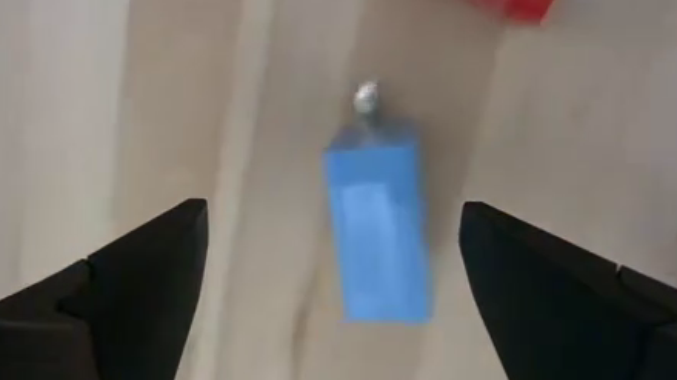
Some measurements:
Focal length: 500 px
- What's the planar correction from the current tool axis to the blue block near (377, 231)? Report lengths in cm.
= right by 1.8 and down by 2.4
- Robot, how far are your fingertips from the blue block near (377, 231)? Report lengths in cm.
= 4.7
